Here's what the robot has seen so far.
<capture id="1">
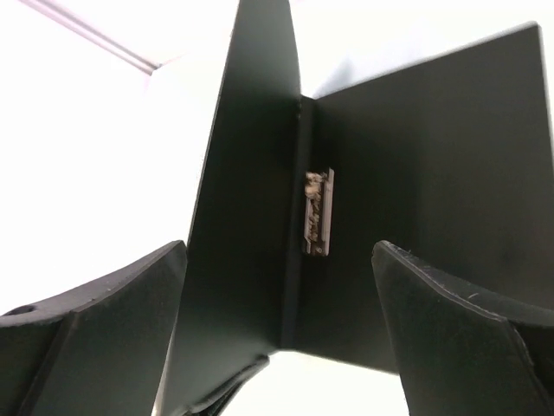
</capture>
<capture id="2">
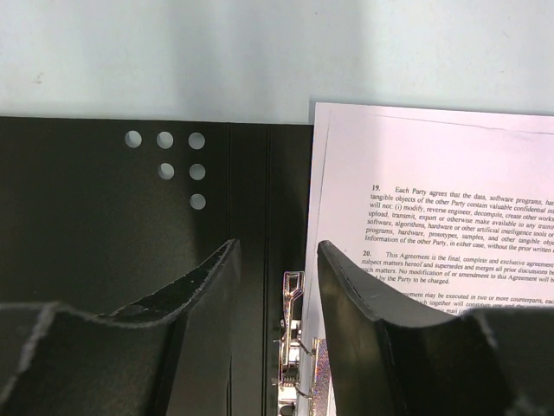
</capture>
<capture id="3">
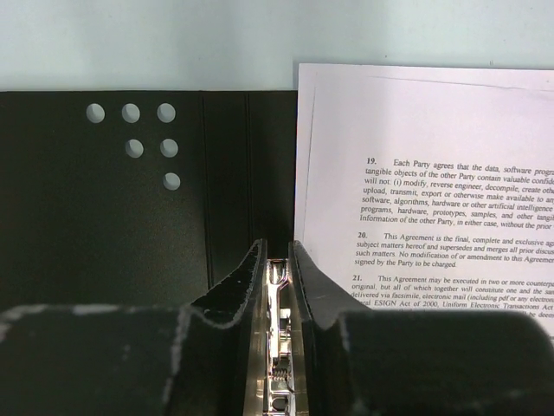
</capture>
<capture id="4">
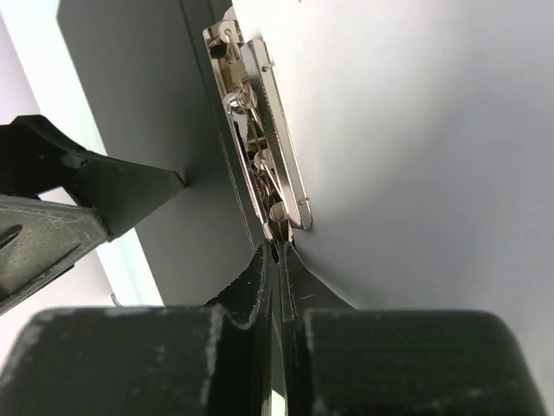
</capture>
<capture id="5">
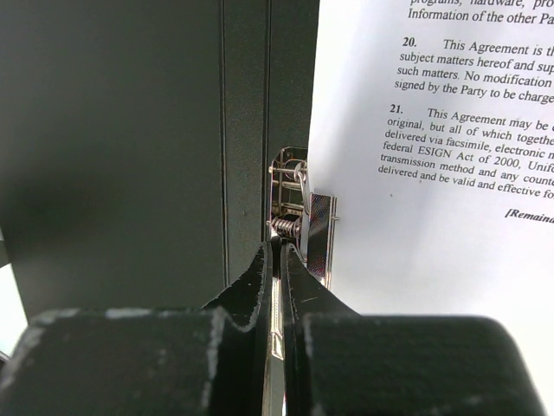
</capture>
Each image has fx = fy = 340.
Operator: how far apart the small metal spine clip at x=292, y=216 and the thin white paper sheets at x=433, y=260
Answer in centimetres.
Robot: Estimated: 5.9 centimetres.
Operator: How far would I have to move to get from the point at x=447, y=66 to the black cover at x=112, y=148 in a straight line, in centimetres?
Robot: Close to 17.1 centimetres.
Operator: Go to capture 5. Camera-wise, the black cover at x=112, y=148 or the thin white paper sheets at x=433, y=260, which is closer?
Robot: That would be the thin white paper sheets.
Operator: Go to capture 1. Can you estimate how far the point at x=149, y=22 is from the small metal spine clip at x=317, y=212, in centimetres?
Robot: Around 55.4 centimetres.
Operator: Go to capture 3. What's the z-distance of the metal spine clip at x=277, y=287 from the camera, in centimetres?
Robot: The camera is 16.2 centimetres from the metal spine clip at x=277, y=287.
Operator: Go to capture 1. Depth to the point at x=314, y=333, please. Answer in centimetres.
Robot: Somewhere near 35.8 centimetres.
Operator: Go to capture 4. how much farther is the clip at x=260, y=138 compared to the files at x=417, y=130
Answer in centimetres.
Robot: Roughly 4.7 centimetres farther from the camera.
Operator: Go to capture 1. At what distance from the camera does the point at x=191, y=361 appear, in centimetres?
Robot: About 19.7 centimetres from the camera.
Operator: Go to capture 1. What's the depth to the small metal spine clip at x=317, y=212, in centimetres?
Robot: Depth: 38.4 centimetres.
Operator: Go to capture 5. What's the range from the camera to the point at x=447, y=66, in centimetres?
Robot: It's 11.1 centimetres away.
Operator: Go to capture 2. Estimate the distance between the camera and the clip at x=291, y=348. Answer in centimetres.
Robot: About 18.1 centimetres from the camera.
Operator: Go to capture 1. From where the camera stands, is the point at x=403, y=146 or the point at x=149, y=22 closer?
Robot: The point at x=403, y=146 is closest.
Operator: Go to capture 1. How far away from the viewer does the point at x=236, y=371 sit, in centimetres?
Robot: Its depth is about 26.4 centimetres.
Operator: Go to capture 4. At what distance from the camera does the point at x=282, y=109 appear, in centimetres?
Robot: Its depth is about 10.8 centimetres.
